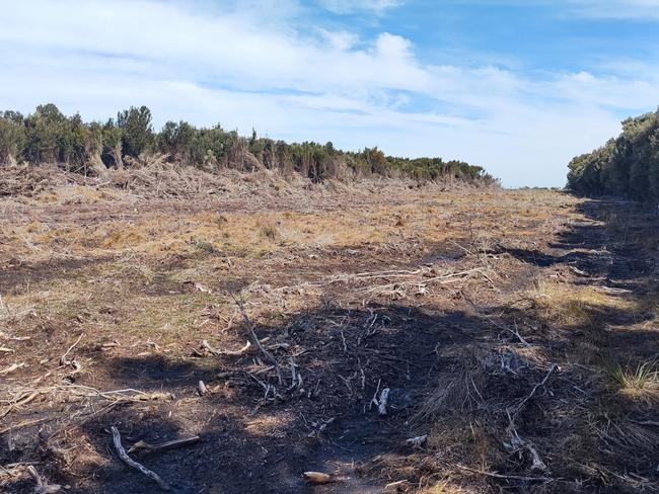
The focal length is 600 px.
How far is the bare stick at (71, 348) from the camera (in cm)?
600.2
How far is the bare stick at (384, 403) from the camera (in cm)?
519.9
